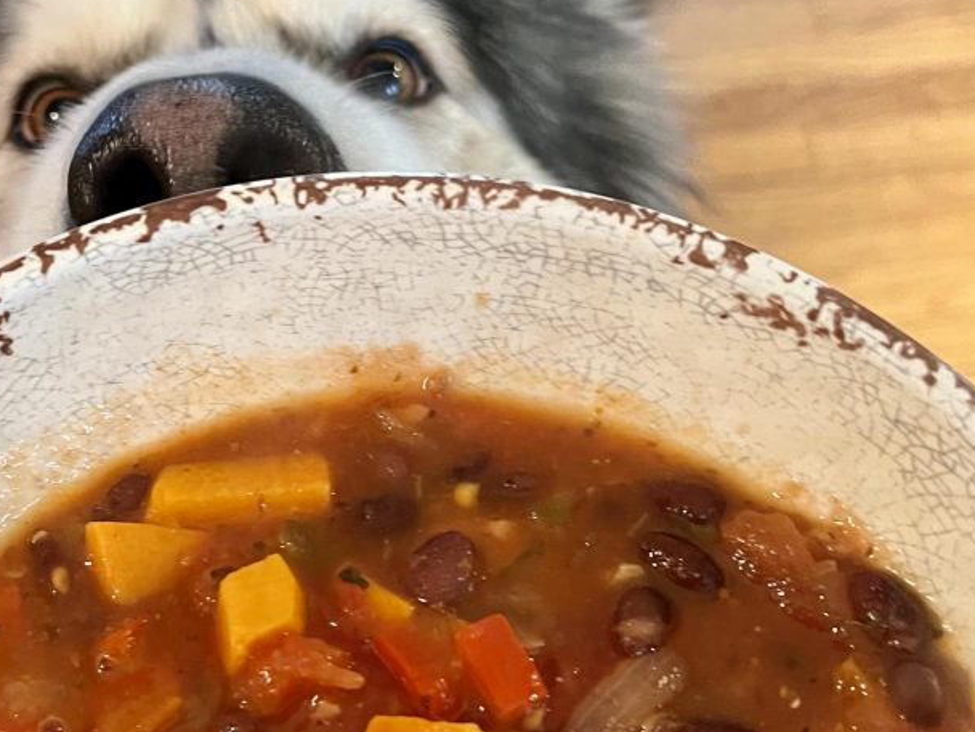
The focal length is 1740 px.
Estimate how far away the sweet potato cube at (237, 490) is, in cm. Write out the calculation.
Opposite edges: (146, 499), (331, 484)
True size: about 2.8 cm
Size in the image = sqrt((331 - 146)^2 + (499 - 484)^2) = 186 px
Depth = focal length * true size / size in the image = 1740 * 2.8 / 186 = 26.2 cm
